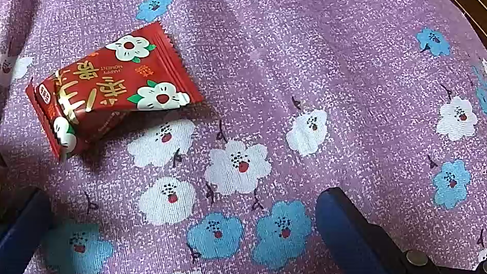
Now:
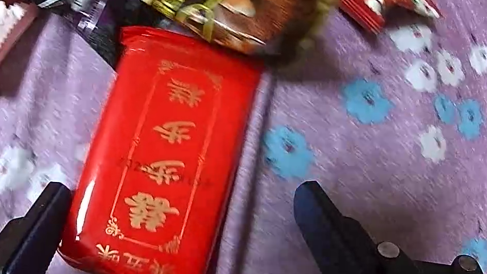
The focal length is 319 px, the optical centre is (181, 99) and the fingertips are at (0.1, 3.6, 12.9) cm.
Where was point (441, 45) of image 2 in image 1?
[224, 134]
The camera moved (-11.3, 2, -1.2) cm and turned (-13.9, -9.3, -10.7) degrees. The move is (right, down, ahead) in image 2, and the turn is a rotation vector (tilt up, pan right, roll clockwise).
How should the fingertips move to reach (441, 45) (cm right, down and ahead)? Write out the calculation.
Match in image 1: (224, 134)
Lens distortion: too large to triangulate
Depth by eye ≈ 13.6 cm
Right of the camera ≈ 15.0 cm
Down from the camera ≈ -3.1 cm
Offset = (right, down, depth) - fingertips = (15.0, -3.1, 13.6) - (0.1, 3.6, 12.9) = (14.9, -6.7, 0.7) cm
Would the fingertips close on that exact spot? no
